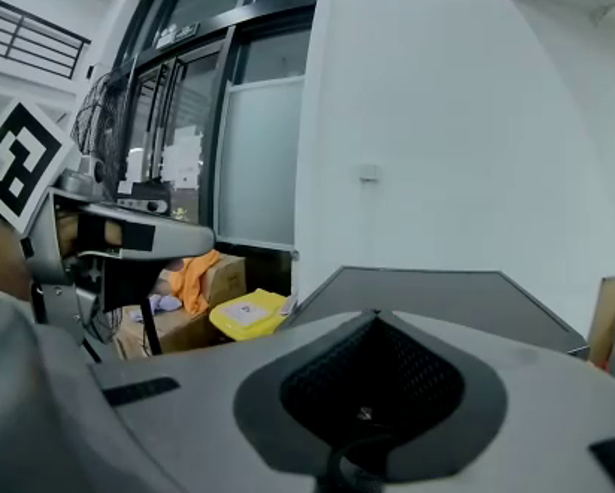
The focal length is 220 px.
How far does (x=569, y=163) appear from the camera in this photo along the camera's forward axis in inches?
21.99

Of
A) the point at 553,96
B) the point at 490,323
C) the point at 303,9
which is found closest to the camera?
the point at 490,323

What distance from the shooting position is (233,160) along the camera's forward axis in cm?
169.6

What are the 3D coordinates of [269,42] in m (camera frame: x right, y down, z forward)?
(-0.438, -1.621, 1.473)

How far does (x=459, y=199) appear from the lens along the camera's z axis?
0.840 metres

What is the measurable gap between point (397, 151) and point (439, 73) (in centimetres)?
46.0

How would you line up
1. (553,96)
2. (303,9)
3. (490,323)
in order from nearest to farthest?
(490,323), (553,96), (303,9)

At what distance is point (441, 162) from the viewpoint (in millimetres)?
839

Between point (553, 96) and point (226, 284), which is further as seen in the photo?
point (226, 284)

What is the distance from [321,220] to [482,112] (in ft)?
3.133

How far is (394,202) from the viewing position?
0.963m

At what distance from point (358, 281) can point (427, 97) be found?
35.20 inches

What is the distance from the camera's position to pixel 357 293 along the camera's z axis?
588 millimetres

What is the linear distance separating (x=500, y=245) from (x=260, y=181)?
1555 mm

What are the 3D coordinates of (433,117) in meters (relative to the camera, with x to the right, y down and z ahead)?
(0.552, -0.592, 0.810)

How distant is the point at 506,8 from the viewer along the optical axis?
0.472 m

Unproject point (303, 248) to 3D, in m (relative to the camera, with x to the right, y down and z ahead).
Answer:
(-0.019, 0.012, 1.156)

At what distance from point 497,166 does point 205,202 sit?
1.944m

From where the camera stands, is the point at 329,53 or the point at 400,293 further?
the point at 329,53

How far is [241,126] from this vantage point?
162.6 cm

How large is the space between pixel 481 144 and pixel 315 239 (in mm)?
933

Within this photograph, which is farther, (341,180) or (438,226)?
(341,180)

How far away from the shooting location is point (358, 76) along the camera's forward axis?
35.91 inches
